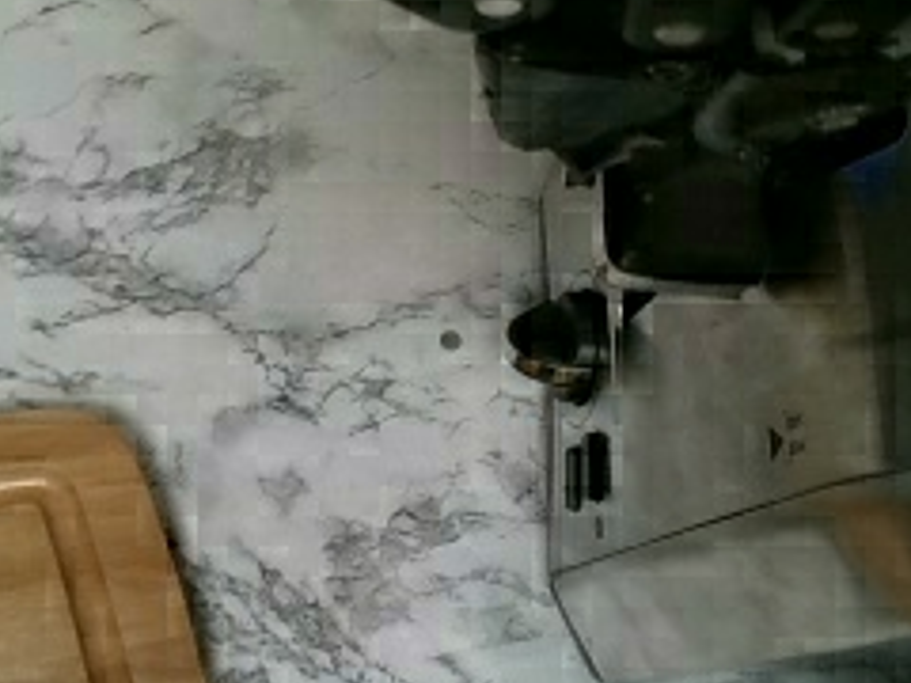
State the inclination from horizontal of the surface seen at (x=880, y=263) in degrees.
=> 55
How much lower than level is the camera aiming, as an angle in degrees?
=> 69
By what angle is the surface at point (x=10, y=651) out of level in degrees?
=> 1
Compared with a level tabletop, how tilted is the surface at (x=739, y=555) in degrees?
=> 84
